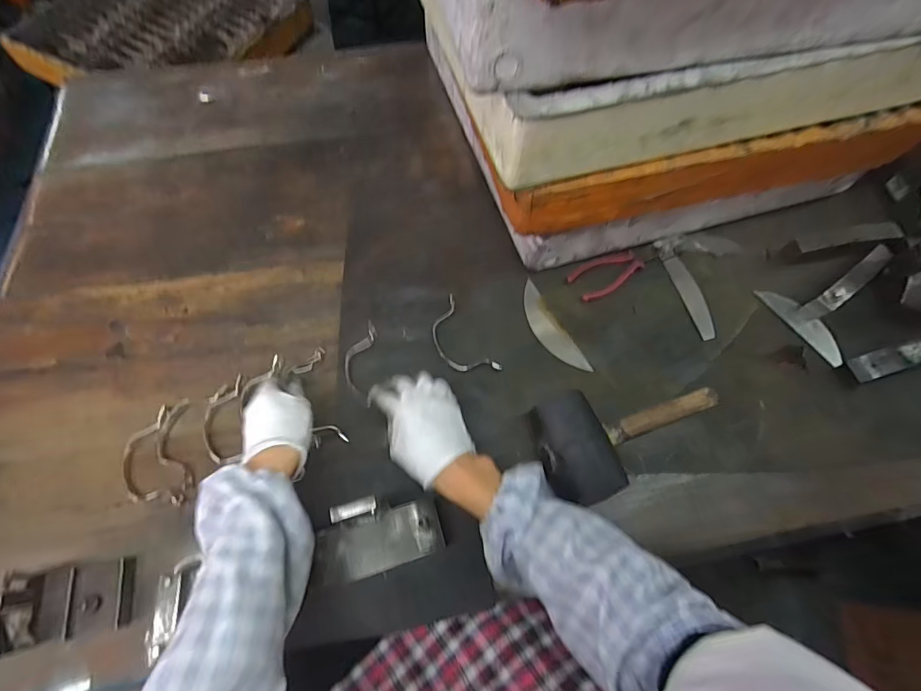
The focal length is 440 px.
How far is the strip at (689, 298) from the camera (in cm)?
61.2
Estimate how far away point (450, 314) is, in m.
0.565
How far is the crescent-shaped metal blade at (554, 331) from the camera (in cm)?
58.6
